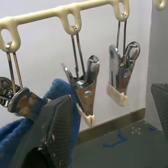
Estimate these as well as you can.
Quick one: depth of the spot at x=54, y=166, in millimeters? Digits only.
69
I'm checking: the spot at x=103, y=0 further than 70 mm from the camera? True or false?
true
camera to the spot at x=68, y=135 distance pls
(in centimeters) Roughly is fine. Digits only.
9
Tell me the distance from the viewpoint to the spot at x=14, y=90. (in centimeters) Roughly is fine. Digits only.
14
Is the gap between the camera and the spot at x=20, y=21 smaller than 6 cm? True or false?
false
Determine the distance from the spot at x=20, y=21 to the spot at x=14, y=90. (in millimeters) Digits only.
52
